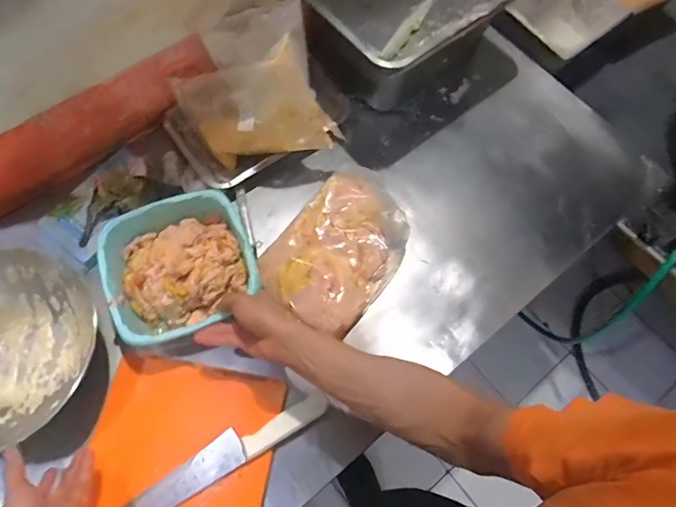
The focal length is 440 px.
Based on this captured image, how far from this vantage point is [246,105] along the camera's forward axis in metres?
0.686

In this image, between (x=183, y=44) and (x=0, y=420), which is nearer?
(x=0, y=420)

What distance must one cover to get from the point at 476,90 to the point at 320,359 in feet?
2.111

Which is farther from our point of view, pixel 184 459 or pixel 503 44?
pixel 503 44

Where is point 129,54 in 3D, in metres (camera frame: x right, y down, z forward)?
(-0.354, -0.336, 0.741)

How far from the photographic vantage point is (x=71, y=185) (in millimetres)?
797

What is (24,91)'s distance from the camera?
63.9cm

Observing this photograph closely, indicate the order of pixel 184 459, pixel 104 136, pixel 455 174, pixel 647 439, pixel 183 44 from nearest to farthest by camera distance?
1. pixel 647 439
2. pixel 184 459
3. pixel 183 44
4. pixel 104 136
5. pixel 455 174

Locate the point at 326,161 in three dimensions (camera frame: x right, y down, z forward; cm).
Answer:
(-2.1, -16.8, 80.0)

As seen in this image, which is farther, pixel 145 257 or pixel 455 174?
pixel 455 174

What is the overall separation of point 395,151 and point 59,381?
0.686 metres

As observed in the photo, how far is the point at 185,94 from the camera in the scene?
701 mm

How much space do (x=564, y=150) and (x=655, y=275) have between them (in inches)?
17.61

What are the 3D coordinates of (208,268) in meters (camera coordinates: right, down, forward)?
(-0.187, 0.021, 0.632)

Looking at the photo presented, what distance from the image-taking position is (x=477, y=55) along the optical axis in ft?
2.818

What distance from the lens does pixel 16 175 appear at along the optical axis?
0.720m

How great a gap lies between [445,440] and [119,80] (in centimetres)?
71.4

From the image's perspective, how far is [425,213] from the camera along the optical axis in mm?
931

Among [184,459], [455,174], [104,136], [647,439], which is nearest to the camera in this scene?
[647,439]

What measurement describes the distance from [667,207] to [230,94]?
3.021 feet

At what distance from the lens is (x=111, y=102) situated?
2.397ft

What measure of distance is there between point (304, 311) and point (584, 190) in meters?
0.676

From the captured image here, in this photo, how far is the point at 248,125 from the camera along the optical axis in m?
0.680
